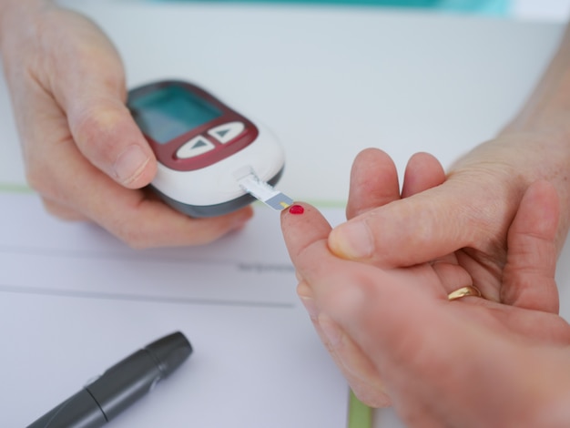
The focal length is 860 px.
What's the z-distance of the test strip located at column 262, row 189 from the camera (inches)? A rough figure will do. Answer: 13
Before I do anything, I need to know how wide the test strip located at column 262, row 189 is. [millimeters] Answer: 7
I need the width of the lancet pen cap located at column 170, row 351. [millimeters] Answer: 14
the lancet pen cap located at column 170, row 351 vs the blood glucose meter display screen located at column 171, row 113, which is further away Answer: blood glucose meter display screen
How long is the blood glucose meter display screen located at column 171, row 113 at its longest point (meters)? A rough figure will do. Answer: 0.04
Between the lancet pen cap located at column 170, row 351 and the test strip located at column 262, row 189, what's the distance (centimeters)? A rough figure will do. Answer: 7
